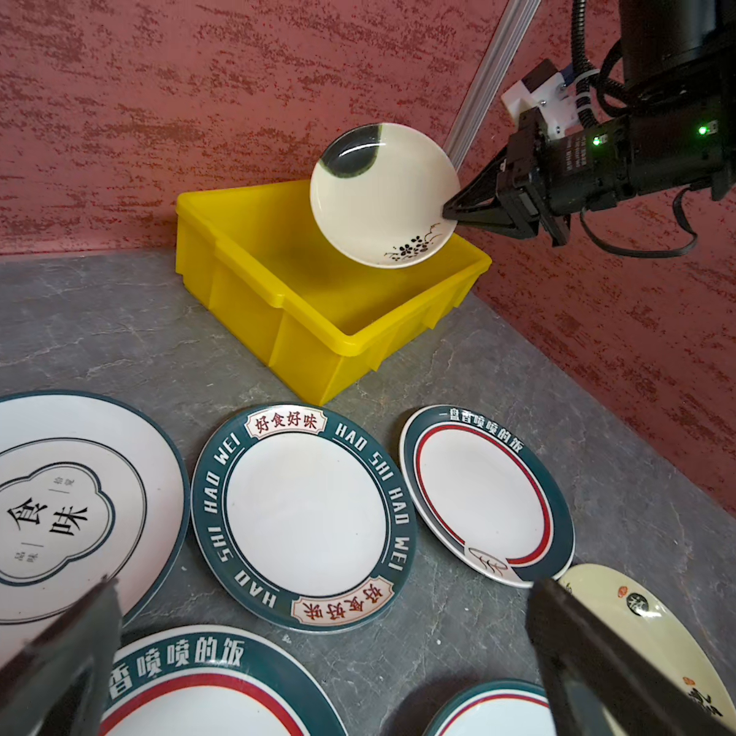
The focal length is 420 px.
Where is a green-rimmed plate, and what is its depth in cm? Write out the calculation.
Location: (305, 527)
Endpoints: (300, 404), (307, 631)
Apparent size = sqrt((307 - 300)**2 + (631 - 404)**2) = 227 px
Actual size ~ 17.5 cm
Depth = focal length * actual size / apparent size = 420 * 17.5 / 227 = 32.4 cm
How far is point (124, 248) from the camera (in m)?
0.526
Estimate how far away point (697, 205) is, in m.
0.550
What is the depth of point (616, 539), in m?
0.428
